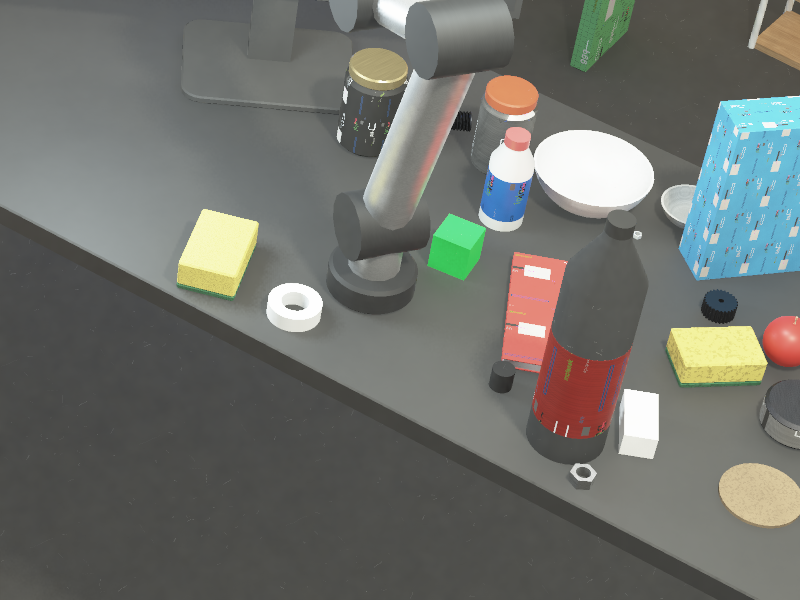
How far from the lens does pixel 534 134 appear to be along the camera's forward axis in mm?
3013

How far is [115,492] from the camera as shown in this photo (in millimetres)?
3499

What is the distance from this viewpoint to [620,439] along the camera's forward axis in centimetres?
260.0

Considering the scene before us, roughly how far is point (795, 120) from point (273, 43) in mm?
691

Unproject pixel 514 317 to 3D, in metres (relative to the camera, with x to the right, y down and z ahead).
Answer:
(0.131, 0.020, 2.724)

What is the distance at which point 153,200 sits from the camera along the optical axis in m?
2.810

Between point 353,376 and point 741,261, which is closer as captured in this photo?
point 353,376

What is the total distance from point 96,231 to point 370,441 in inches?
39.19

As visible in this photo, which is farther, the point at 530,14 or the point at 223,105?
the point at 530,14

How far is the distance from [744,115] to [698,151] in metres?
1.624

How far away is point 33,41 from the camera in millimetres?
3013

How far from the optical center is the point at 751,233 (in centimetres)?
281.1

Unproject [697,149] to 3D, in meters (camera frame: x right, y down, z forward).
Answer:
(0.543, -0.275, 4.338)

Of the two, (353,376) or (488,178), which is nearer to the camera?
(353,376)

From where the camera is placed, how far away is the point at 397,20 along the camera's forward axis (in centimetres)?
245.1

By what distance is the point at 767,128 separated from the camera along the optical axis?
2.705m

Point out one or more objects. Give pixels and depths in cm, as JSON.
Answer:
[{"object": "cylinder", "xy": [502, 376], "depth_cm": 262.7}, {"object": "jar", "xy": [502, 115], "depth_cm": 287.0}]

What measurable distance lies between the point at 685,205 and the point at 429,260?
361 millimetres
